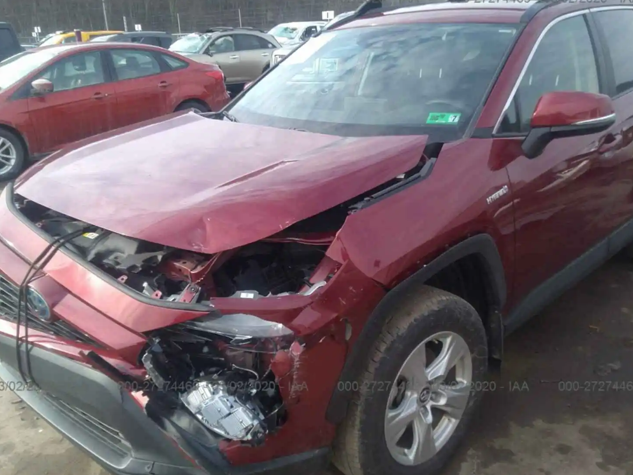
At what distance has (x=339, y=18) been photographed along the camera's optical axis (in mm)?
3838

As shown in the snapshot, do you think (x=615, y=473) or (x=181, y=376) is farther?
(x=615, y=473)

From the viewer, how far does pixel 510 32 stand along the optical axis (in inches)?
111

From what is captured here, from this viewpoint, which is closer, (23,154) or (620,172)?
(620,172)

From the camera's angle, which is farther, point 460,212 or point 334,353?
point 460,212

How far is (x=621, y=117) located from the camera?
10.5ft

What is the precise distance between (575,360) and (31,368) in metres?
2.72

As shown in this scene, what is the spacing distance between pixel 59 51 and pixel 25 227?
6317 mm

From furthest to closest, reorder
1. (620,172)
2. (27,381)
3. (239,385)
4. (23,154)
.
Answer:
(23,154) > (620,172) > (27,381) > (239,385)

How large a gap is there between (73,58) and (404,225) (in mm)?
7022

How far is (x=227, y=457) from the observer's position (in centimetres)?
176

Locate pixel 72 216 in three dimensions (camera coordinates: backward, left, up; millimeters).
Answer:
(-2109, 866, 74)

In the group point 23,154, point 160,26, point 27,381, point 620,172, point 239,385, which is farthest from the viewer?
point 160,26

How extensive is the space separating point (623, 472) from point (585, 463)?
0.49 ft

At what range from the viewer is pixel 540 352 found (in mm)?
3365

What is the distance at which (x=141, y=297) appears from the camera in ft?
5.99

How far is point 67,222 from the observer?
2.37 m

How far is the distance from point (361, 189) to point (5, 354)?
144 centimetres

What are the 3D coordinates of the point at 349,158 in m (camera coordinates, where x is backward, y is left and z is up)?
(-2.25, -0.13, 0.30)

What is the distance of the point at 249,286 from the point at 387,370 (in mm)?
552

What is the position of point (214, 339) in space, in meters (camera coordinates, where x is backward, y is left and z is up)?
(-1.82, 0.31, -0.31)

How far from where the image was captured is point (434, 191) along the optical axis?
219cm

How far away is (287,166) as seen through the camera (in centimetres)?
226
